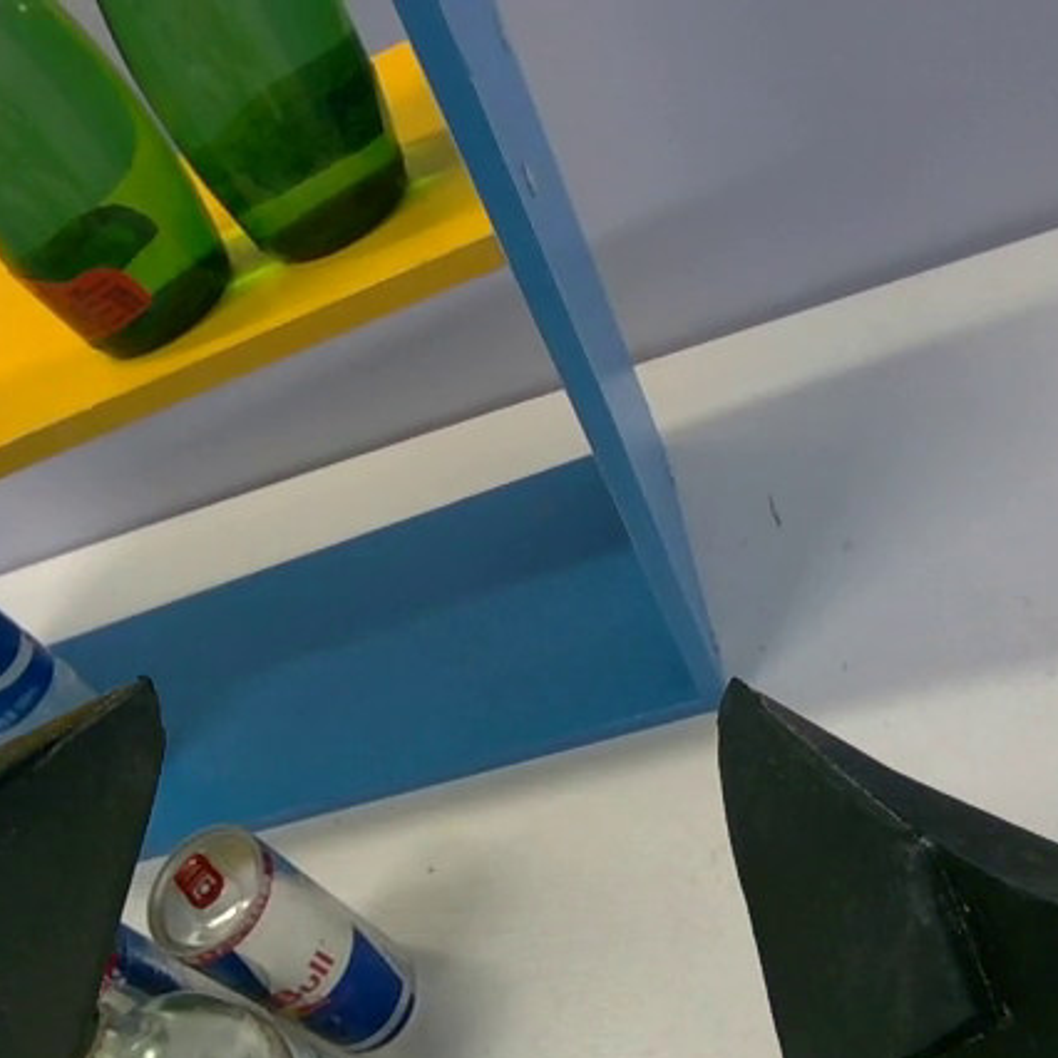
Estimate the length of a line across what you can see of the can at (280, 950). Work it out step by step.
True size: about 4.8 cm
Endpoints: (246, 996), (325, 891)
Size in the image = sqrt((325 - 246)^2 + (996 - 891)^2) = 131 px
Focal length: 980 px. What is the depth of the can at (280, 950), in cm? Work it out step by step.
Distance from the camera = focal length * true size / size in the image = 980 * 4.8 / 131 = 35.9 cm
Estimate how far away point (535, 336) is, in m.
0.660
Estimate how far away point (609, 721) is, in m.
0.490
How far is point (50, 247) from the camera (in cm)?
30.2
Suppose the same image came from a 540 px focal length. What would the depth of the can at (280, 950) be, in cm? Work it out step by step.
Distance from the camera = focal length * true size / size in the image = 540 * 4.8 / 131 = 19.8 cm
